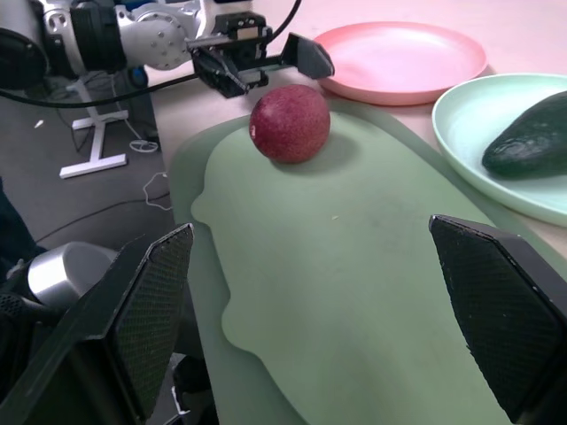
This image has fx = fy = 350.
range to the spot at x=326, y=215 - 24 cm.
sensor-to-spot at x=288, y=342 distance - 18 cm.
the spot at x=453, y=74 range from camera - 35 cm.
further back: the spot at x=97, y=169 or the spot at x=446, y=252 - The spot at x=97, y=169.
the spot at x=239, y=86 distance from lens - 33 cm.
